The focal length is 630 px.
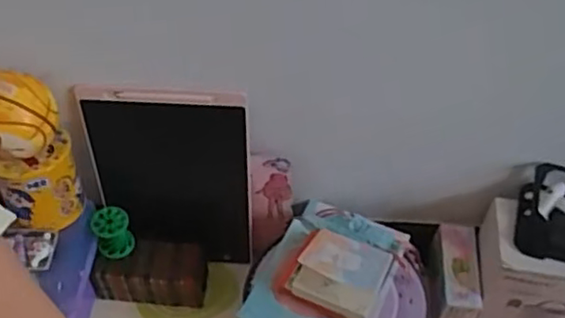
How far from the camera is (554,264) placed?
669 millimetres

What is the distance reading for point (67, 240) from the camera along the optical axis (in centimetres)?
76.4

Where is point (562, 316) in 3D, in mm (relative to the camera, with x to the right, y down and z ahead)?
(316, 179, 719)

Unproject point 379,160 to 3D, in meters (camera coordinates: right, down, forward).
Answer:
(0.116, 0.002, 0.763)

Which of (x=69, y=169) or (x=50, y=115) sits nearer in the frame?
(x=50, y=115)

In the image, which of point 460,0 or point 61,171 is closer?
point 460,0

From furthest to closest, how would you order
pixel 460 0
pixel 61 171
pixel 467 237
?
1. pixel 467 237
2. pixel 61 171
3. pixel 460 0

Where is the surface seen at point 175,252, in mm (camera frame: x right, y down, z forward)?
(-137, 120, 790)

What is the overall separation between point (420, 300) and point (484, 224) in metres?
0.153

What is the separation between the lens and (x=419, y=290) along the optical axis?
72.1cm

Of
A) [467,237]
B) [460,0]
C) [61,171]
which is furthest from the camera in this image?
[467,237]

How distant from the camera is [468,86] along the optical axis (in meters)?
0.694

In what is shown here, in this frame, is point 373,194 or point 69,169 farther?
point 373,194

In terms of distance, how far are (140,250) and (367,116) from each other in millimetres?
330

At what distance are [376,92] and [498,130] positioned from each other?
0.159 metres

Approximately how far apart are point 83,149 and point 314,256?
302 millimetres

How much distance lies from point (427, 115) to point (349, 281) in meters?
0.208

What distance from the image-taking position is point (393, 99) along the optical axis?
2.287 ft

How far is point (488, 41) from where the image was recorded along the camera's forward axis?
0.654 metres

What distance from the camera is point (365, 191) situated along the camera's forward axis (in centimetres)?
78.9

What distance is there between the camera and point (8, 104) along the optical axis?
0.607m

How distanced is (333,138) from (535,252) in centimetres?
25.0

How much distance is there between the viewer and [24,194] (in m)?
0.674
